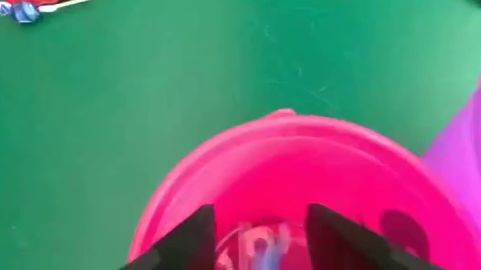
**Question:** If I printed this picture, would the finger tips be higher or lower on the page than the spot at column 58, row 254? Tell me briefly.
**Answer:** The finger tips are higher in the picture.

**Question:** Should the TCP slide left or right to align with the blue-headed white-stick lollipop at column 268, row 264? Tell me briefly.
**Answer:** Confirmed: right.

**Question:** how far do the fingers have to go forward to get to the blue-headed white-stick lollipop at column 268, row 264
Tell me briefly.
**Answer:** 91 millimetres more.

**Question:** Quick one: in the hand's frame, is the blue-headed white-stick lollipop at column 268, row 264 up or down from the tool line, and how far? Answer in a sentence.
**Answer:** Jog 89 millimetres down.

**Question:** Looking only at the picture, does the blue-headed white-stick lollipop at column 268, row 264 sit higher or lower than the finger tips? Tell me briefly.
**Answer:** The blue-headed white-stick lollipop at column 268, row 264 is lower in the picture.

